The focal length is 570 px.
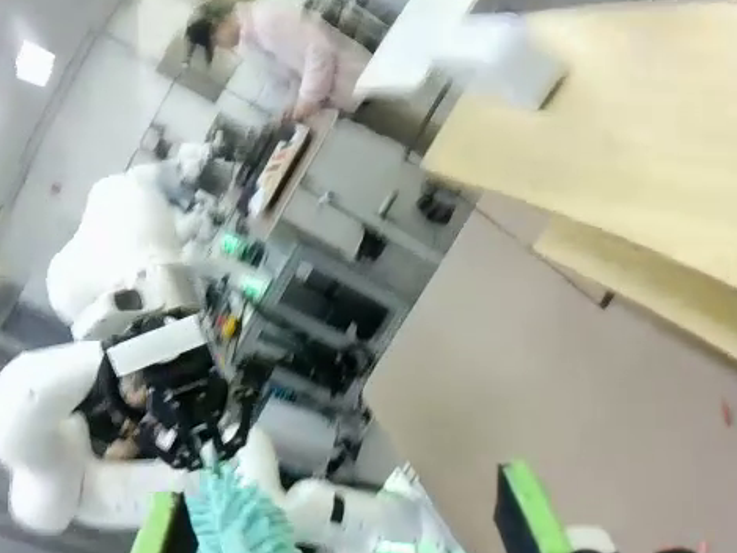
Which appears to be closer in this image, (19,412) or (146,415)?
(146,415)

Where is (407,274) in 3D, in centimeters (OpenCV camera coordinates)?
(20.7, -1.3, 297.4)

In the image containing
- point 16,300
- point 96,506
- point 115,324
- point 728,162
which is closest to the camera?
point 728,162

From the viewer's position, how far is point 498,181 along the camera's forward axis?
0.435 m

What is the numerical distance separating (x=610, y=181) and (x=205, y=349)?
0.359 metres

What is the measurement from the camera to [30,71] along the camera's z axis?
3.430 metres

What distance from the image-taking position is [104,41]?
465.0 centimetres

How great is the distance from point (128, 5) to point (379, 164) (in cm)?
310.5

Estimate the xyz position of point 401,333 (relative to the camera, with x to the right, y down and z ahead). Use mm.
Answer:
(64, 110, 1092)

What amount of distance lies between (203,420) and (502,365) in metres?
0.487

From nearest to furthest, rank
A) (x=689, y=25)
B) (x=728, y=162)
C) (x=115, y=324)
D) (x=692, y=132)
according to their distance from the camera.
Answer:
(x=728, y=162) → (x=692, y=132) → (x=689, y=25) → (x=115, y=324)

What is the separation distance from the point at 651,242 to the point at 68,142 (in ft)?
18.672

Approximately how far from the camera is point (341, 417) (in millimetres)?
2538

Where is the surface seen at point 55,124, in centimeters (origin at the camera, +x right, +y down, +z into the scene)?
(-299.1, -152.3, 478.8)

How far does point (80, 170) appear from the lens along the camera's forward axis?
5.053 m

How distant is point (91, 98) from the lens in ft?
15.806

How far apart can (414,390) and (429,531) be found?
26.7 centimetres

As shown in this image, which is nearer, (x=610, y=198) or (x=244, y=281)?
(x=610, y=198)

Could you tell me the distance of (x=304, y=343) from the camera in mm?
2578

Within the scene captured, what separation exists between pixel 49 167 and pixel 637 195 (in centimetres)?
576.0

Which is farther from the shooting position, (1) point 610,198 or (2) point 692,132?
(1) point 610,198

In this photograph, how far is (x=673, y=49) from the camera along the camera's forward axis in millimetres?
326

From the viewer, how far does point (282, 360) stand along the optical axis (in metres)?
2.558
